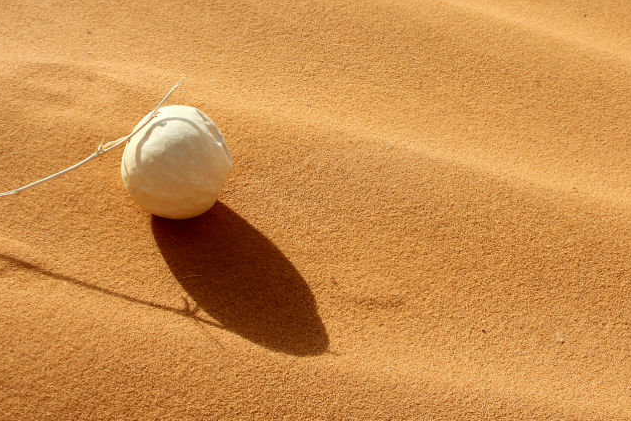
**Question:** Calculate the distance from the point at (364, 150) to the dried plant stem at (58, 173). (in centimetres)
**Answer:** about 22.6 centimetres

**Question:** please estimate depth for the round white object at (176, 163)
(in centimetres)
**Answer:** about 77.7 centimetres

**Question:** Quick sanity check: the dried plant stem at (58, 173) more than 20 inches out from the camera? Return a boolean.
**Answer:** true

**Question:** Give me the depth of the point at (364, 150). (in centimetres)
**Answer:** about 89.3 centimetres

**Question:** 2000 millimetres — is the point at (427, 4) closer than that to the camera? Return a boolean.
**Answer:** true

